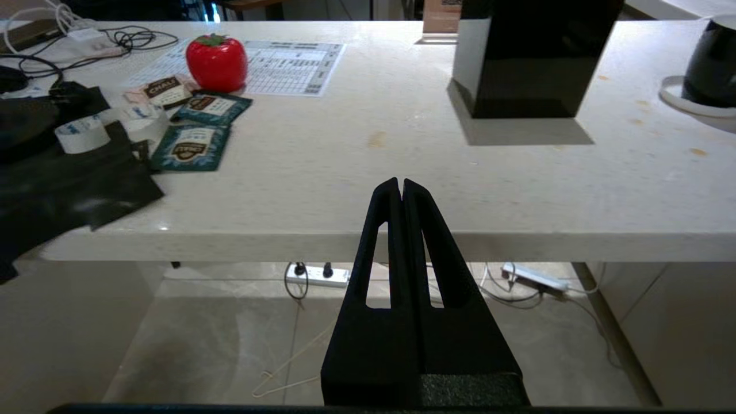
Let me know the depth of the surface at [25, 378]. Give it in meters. About 0.824 meters.
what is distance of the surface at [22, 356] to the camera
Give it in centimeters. That's 81.8 centimeters.
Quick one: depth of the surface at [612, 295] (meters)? I'd estimate 1.144 meters.
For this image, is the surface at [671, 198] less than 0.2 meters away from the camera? No.
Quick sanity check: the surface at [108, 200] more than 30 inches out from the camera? No.
